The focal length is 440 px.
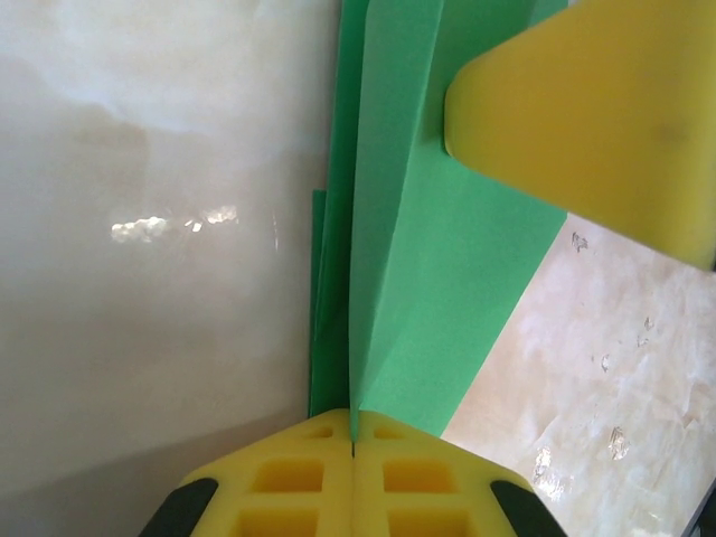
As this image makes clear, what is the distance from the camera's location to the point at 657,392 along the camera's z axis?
217 mm

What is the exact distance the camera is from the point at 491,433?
132 millimetres

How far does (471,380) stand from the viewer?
12.1 centimetres

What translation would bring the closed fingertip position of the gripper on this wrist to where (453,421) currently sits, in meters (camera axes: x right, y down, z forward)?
(0.027, 0.007, 0.027)

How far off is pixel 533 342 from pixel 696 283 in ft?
0.553

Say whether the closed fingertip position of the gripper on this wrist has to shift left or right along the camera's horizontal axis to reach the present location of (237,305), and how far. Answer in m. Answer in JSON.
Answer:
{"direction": "left", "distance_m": 0.021}

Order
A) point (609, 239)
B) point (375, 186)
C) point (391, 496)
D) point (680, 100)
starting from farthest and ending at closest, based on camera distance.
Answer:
1. point (609, 239)
2. point (375, 186)
3. point (391, 496)
4. point (680, 100)

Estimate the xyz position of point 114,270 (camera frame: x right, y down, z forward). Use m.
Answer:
(-0.036, 0.000, 0.067)

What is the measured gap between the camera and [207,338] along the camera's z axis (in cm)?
7.7

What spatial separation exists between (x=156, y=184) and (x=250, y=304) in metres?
0.026

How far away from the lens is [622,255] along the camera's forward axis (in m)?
0.180

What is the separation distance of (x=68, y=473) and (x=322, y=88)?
0.079 meters

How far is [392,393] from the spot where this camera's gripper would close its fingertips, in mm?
14

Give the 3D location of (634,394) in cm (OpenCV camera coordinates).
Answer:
(12.9, 5.6, 19.8)

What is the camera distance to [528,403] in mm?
143

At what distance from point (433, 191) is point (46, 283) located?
0.077 metres

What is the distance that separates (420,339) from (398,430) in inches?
1.16

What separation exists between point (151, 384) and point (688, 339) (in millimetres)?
278

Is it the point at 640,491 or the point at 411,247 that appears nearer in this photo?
the point at 411,247

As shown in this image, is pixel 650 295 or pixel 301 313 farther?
pixel 650 295

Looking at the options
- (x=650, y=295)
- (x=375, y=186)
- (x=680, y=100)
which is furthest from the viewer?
(x=650, y=295)

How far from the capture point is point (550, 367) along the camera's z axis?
0.150 metres

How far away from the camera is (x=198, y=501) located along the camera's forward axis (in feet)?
0.192

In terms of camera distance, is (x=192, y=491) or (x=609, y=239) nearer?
(x=192, y=491)

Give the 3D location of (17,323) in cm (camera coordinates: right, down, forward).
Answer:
(-4.6, 0.7, 6.0)

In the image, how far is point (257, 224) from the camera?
8.1 cm

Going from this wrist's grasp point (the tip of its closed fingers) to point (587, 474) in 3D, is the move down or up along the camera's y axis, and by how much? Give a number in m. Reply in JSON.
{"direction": "down", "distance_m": 0.047}
